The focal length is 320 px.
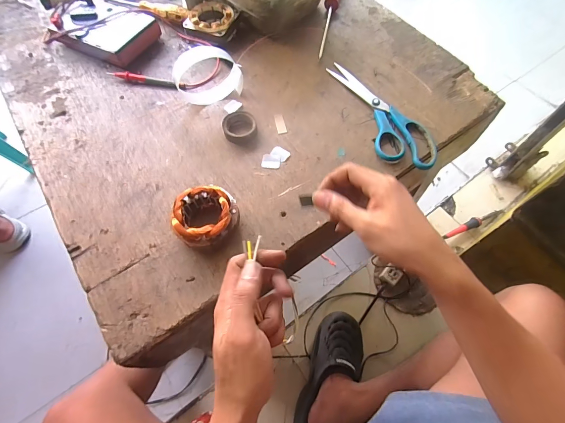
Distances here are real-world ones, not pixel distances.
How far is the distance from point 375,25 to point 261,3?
22.1 centimetres

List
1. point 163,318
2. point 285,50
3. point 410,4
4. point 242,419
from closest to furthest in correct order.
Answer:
1. point 242,419
2. point 163,318
3. point 285,50
4. point 410,4

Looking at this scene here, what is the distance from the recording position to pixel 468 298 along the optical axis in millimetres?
270

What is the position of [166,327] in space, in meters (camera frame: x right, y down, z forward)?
(-0.122, 0.122, 0.347)

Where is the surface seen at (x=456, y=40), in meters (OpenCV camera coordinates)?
(1.099, -1.084, 1.891)

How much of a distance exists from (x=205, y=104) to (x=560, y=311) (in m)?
0.59

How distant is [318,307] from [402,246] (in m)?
0.58

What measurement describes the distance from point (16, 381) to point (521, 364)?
4.021 feet

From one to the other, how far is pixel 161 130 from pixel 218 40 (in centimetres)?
19.1

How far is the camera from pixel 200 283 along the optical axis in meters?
0.36

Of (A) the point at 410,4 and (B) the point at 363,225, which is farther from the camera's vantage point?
(A) the point at 410,4

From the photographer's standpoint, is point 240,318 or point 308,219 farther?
point 308,219

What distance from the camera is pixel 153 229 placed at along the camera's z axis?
397 millimetres

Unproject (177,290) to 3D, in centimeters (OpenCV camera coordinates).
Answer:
(-11.5, 8.6, 36.2)

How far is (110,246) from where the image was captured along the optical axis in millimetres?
388

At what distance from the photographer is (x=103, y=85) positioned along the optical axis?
50.4cm

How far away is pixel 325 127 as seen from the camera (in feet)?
1.51

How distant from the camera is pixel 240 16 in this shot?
22.12 inches

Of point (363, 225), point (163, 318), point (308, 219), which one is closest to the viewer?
point (363, 225)

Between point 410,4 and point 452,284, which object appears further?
point 410,4

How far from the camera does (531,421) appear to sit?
0.27 meters

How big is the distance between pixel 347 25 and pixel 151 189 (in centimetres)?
45.3

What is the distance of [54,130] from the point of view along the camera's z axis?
0.47 metres
